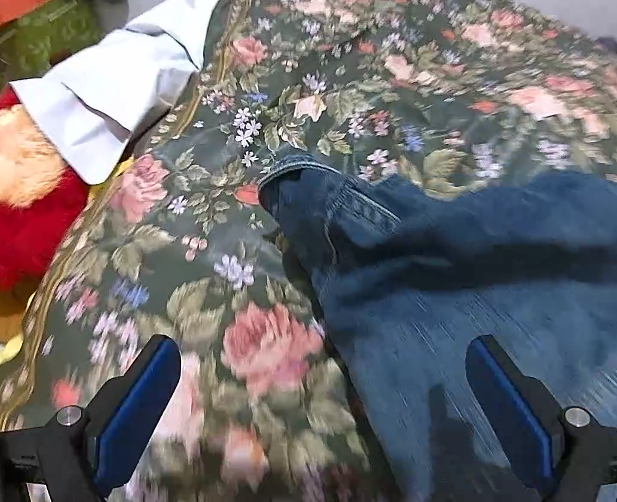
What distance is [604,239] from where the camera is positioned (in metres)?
0.13

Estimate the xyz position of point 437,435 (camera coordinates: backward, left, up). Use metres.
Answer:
(-0.148, -0.059, -0.086)

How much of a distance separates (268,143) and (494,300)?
0.21 metres

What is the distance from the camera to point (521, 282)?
16.1 cm

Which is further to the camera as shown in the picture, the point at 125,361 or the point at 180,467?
the point at 125,361

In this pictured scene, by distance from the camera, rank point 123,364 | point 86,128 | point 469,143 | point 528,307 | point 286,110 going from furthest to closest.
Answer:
point 86,128, point 286,110, point 469,143, point 123,364, point 528,307

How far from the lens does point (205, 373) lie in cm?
20.2

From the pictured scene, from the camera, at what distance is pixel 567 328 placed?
5.55 inches

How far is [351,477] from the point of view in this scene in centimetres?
19.7

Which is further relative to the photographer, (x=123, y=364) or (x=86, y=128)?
(x=86, y=128)

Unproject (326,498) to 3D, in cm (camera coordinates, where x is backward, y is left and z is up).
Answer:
(-18.4, -0.9, -14.9)

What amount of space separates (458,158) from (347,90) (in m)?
0.12

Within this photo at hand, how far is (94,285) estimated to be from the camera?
21.4 centimetres

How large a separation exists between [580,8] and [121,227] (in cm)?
174.2

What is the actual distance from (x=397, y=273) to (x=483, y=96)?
210mm

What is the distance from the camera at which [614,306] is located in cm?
13.4

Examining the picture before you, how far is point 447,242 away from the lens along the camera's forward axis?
166 mm

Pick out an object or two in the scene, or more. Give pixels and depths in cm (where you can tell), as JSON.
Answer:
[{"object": "red toy", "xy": [5, 206]}, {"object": "white cloth", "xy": [112, 92], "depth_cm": 37.1}, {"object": "bed", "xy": [381, 50], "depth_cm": 41.2}]
